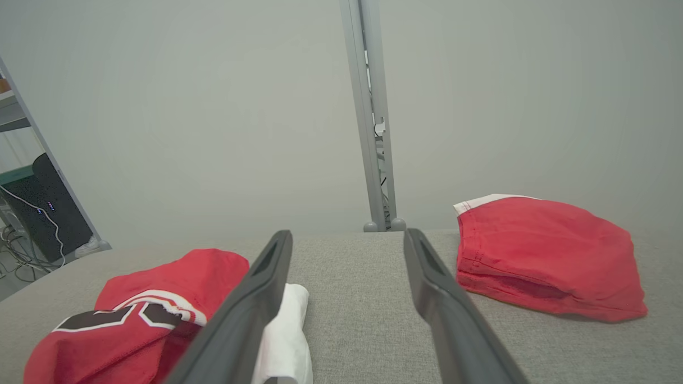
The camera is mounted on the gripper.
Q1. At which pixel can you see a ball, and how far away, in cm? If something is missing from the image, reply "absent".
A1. absent

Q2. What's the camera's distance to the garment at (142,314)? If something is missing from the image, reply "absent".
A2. 19 cm

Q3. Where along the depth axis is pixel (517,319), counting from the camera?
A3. 24 cm

